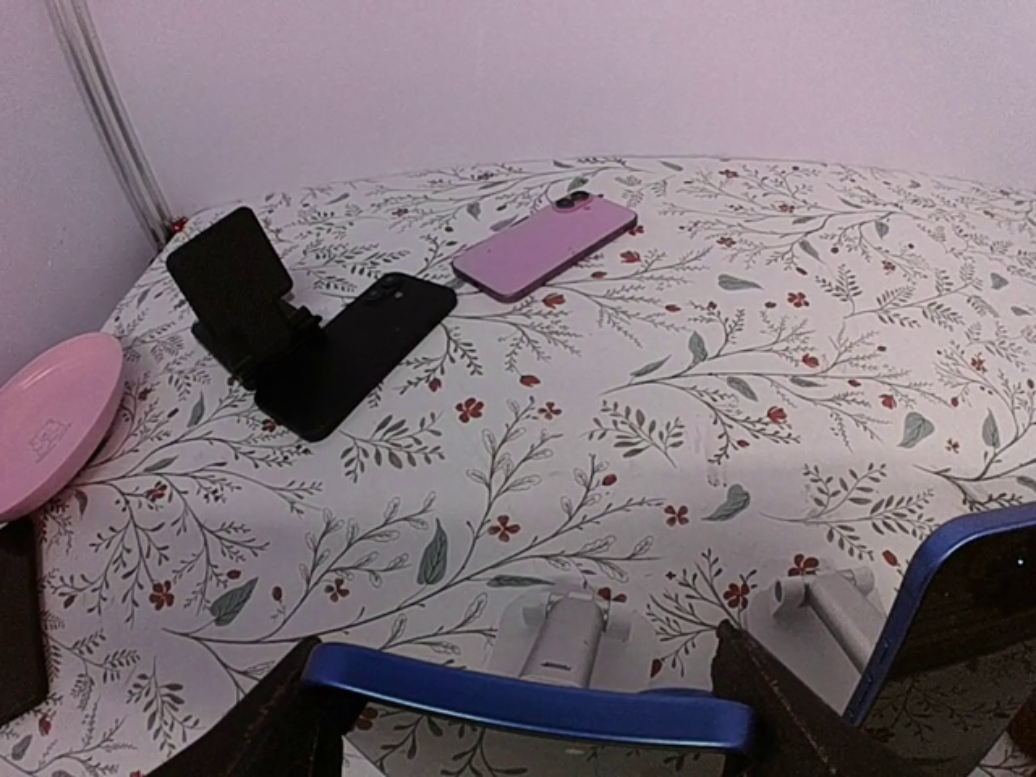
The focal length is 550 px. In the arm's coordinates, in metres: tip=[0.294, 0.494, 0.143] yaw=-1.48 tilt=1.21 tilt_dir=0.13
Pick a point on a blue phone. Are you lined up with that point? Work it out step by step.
Blue phone: pixel (947, 679)
Going straight down, the gripper lands at: (566, 742)
Offset right in the picture ≈ 0.098 m
Offset up in the picture ≈ -0.016 m (measured in the arm's xy plane; from this camera angle, the point appears above the landing spot)
Picture right, in the arm's axes = (cos(yaw), sin(yaw)) = (cos(-1.48), sin(-1.48)) = (0.091, -0.996)
Picture up, in the arm's axes = (-sin(yaw), cos(yaw)) = (0.996, 0.091)
Move = offset right × picture right + offset up × picture up = 0.098 × (0.091, -0.996) + (-0.016) × (0.996, 0.091) = (-0.007, -0.099) m
Target = tip + move = (0.294, 0.494) + (-0.007, -0.099) = (0.287, 0.395) m
Length of the move = √((-0.007)² + (-0.099)²) = 0.099 m
Lined up (within 0.02 m)? 0.099 ≥ 0.02, so no
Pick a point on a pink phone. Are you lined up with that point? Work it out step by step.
Pink phone: pixel (512, 263)
Going straight down, the gripper lands at: (566, 742)
Offset right in the picture ≈ -0.017 m
Offset up in the picture ≈ 0.310 m
Picture right, in the arm's axes = (cos(yaw), sin(yaw)) = (cos(-1.48), sin(-1.48)) = (0.091, -0.996)
Picture up, in the arm's axes = (-sin(yaw), cos(yaw)) = (0.996, 0.091)
Move = offset right × picture right + offset up × picture up = -0.017 × (0.091, -0.996) + 0.310 × (0.996, 0.091) = (0.307, 0.045) m
Target = tip + move = (0.294, 0.494) + (0.307, 0.045) = (0.601, 0.539) m
Length of the move = √(0.307² + 0.045²) = 0.310 m
Lined up (within 0.02 m)? 0.310 ≥ 0.02, so no
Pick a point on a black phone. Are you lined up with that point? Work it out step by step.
Black phone: pixel (318, 384)
Going straight down, the gripper lands at: (566, 742)
Offset right in the picture ≈ -0.143 m
Offset up in the picture ≈ 0.207 m
Picture right, in the arm's axes = (cos(yaw), sin(yaw)) = (cos(-1.48), sin(-1.48)) = (0.091, -0.996)
Picture up, in the arm's axes = (-sin(yaw), cos(yaw)) = (0.996, 0.091)
Move = offset right × picture right + offset up × picture up = -0.143 × (0.091, -0.996) + 0.207 × (0.996, 0.091) = (0.193, 0.161) m
Target = tip + move = (0.294, 0.494) + (0.193, 0.161) = (0.487, 0.655) m
Length of the move = √(0.193² + 0.161²) = 0.251 m
Lined up (within 0.02 m)? 0.251 ≥ 0.02, so no
